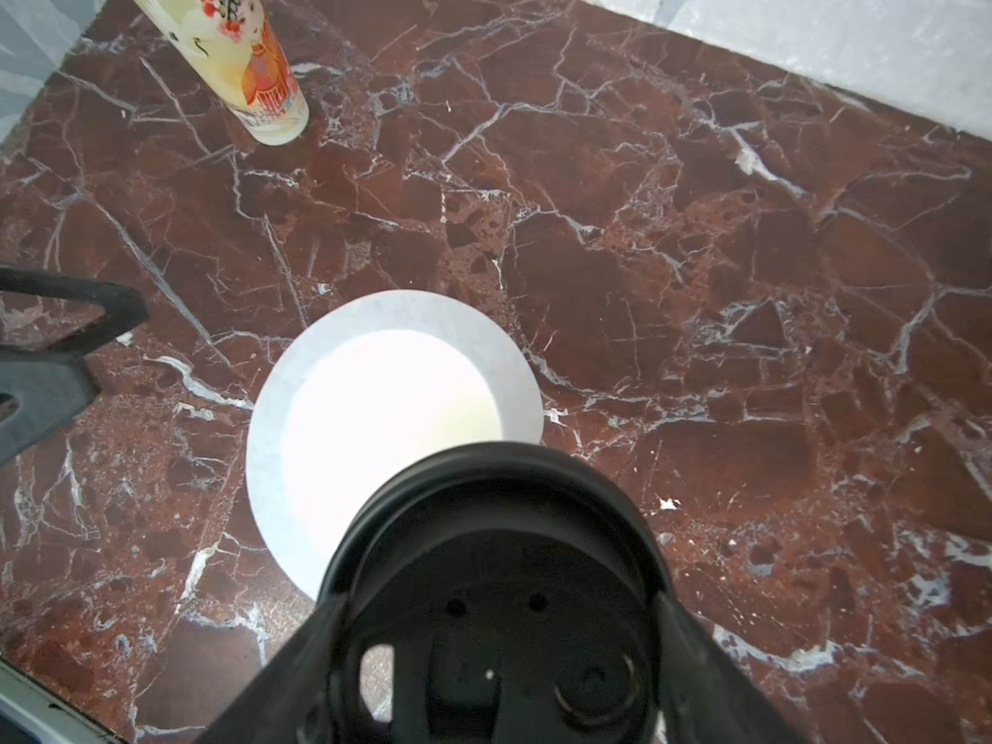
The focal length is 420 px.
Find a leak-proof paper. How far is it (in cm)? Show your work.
Location: (388, 394)
Edge pixels: (250, 505), (503, 330)
Size in pixels = sqrt((503 - 250)^2 + (505 - 330)^2) = 308 px
True size: about 12.0 cm
Distance from the camera = focal length * true size / size in pixels = 420 * 12.0 / 308 = 16.4 cm
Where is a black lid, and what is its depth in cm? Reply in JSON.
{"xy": [495, 566], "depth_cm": 8.3}
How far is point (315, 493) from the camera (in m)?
0.165
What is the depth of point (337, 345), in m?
0.178
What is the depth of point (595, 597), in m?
0.084
